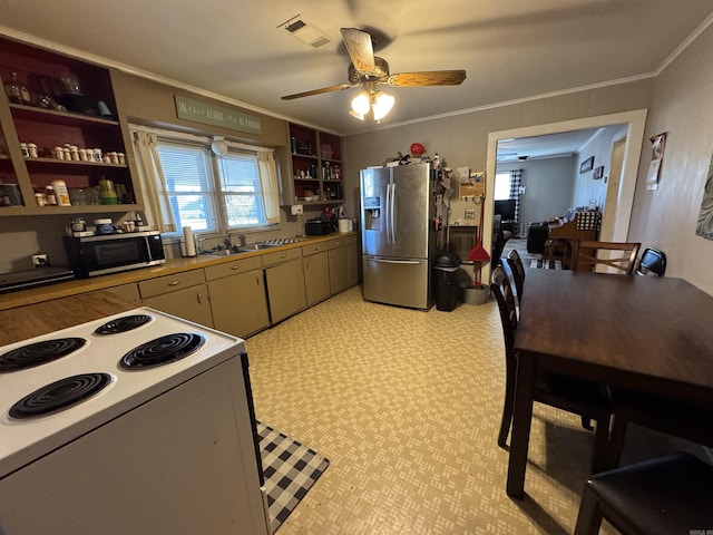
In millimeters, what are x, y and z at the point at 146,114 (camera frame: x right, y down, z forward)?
(-1678, -1224, 2275)

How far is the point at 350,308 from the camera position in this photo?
142 inches

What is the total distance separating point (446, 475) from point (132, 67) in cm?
337

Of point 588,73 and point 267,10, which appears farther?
point 588,73

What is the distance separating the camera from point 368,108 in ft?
6.72

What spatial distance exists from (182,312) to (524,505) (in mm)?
2463

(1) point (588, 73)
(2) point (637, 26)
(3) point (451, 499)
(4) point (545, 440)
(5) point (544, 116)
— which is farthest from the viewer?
(5) point (544, 116)

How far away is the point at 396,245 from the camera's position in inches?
134

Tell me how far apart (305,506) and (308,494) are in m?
0.05

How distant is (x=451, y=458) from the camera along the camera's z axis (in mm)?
1484

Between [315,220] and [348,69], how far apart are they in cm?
197

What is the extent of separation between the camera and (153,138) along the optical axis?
2.51 metres

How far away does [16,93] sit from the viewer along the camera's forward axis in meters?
1.74

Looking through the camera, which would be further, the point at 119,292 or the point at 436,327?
the point at 436,327

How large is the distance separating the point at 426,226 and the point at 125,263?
9.04 feet

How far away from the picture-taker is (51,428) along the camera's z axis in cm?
57

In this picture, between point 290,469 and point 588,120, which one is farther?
point 588,120

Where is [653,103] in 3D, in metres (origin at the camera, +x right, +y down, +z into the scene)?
(2.73, -1.51, 2.62)

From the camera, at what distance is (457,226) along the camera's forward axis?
3.82m

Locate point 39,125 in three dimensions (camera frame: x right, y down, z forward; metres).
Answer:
(-2.16, -0.97, 1.94)

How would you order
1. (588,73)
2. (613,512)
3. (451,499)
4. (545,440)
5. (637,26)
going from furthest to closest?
(588,73) > (637,26) > (545,440) > (451,499) > (613,512)

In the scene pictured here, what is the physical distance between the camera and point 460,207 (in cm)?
373

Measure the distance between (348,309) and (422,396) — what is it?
1754 millimetres
